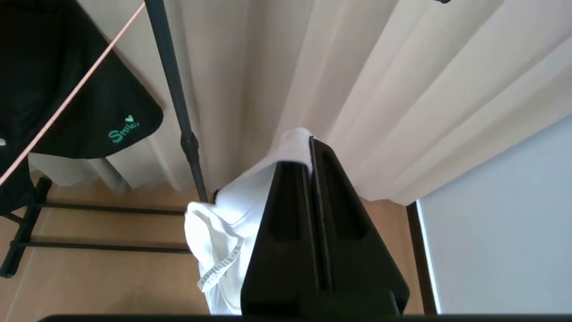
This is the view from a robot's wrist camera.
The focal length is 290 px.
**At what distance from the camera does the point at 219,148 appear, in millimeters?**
1041 millimeters

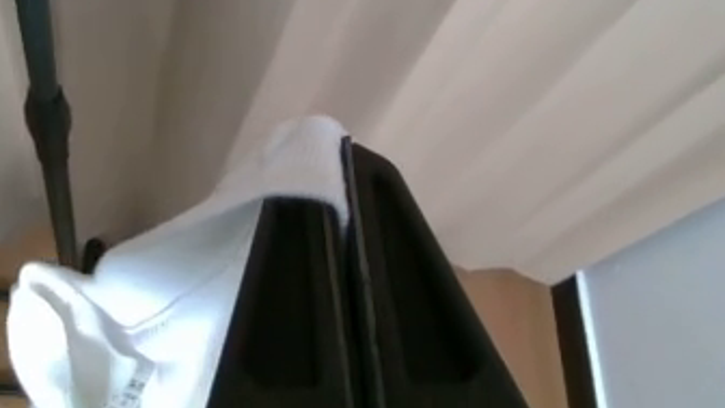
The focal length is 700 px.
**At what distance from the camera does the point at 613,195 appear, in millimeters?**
1215 millimeters

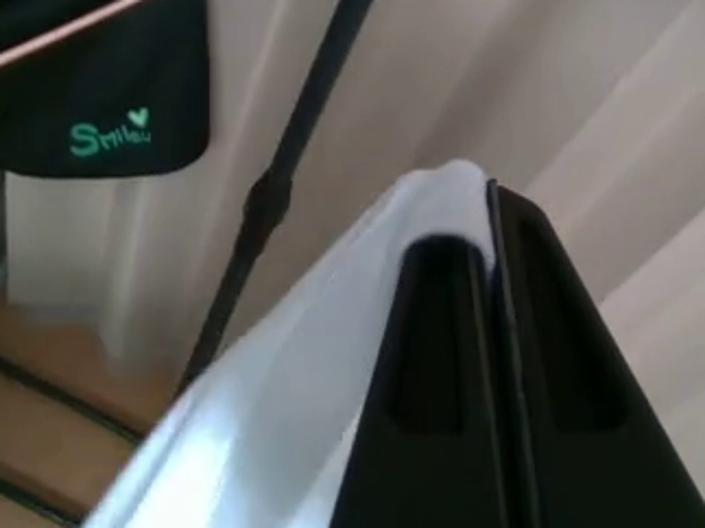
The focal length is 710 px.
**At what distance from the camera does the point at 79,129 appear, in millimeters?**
785 millimeters

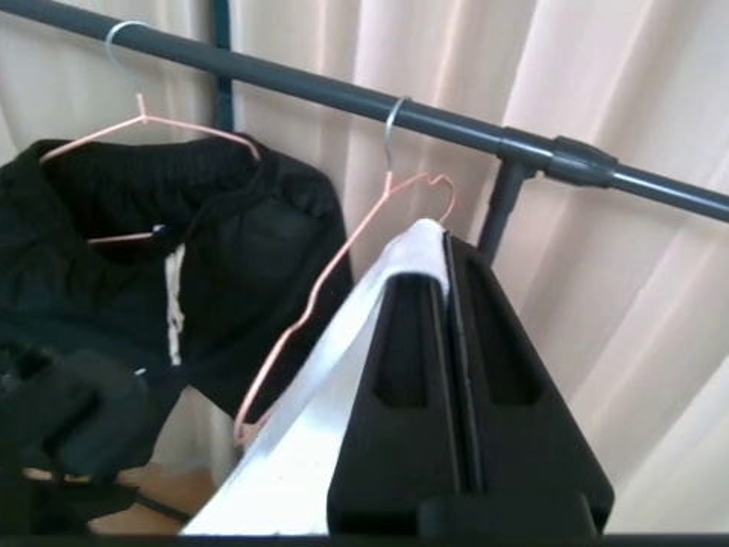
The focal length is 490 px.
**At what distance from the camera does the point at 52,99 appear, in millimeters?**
809 millimeters

